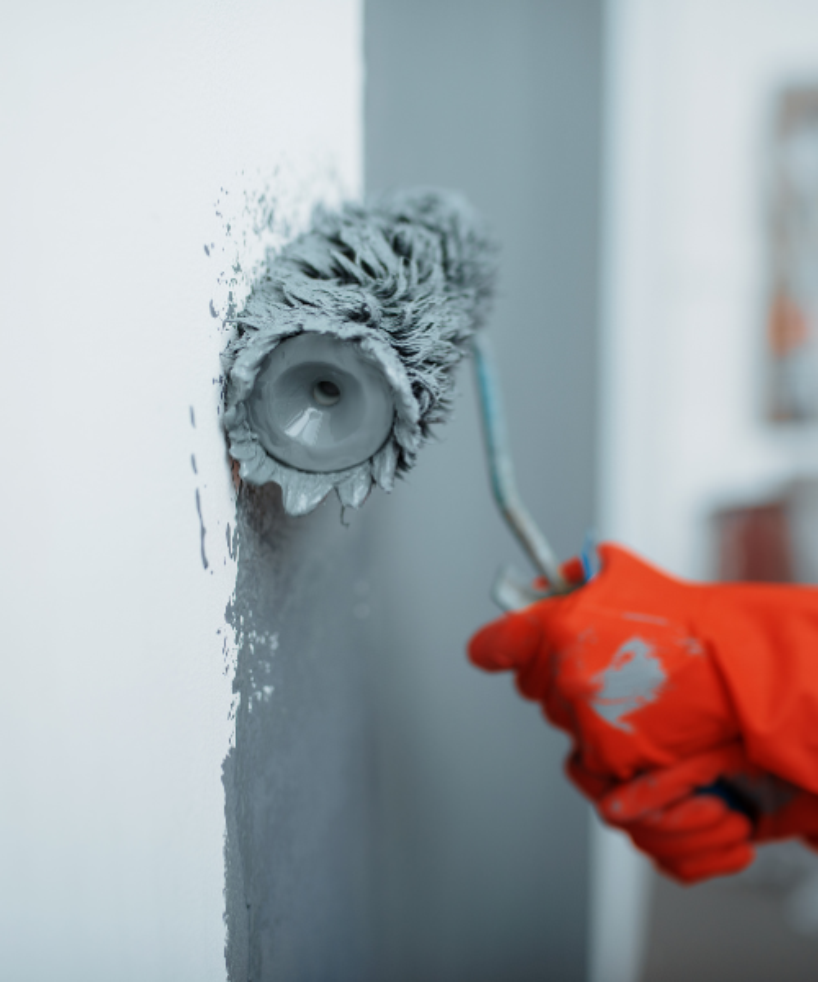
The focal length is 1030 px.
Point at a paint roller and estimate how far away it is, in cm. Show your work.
Pixel: (375, 367)
Opposite edges: (301, 234), (748, 814)
Apparent size = √((748 - 301)² + (814 - 234)²) = 732 px
Physical size ≈ 23.4 cm
Depth = focal length × physical size / apparent size = 1030 × 23.4 / 732 = 32.9 cm
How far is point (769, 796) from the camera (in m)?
0.481
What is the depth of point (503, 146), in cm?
58.9
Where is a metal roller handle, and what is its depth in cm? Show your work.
Pixel: (504, 470)
Opposite edges: (471, 339), (550, 591)
Apparent size = √((550 - 471)² + (591 - 339)²) = 264 px
Physical size ≈ 11.3 cm
Depth = focal length × physical size / apparent size = 1030 × 11.3 / 264 = 44.1 cm
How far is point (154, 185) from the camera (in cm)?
28.9
